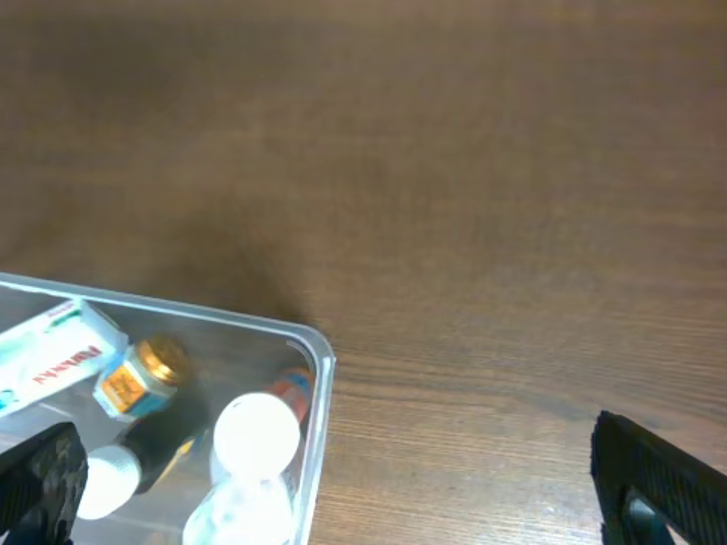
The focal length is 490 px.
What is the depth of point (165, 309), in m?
0.356
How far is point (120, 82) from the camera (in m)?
0.376
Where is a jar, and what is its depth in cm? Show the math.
Location: (141, 376)
Opposite edges: (108, 414), (176, 345)
Apparent size = sqrt((176 - 108)^2 + (414 - 345)^2) = 97 px
Physical size ≈ 6.0 cm
Depth = focal length * physical size / apparent size = 490 * 6.0 / 97 = 30.3 cm
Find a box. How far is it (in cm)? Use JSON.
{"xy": [29, 361], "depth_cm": 31.1}
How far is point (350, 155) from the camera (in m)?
0.351
